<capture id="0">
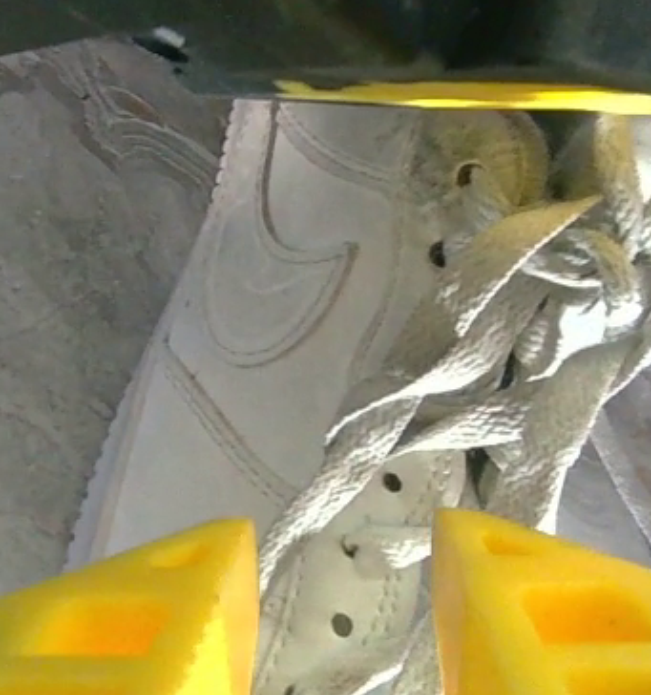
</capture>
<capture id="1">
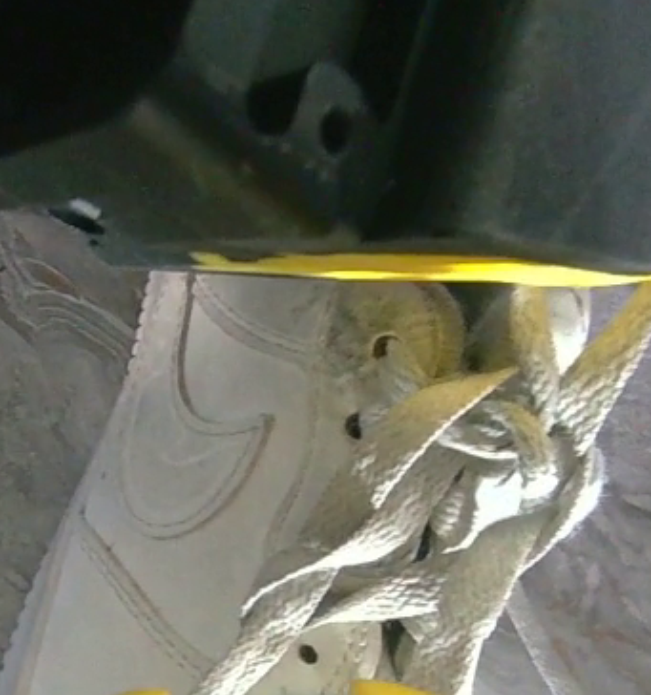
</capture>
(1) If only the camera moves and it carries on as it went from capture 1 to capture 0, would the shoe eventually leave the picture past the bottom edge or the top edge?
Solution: the top edge
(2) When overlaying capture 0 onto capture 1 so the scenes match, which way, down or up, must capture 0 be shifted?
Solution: down
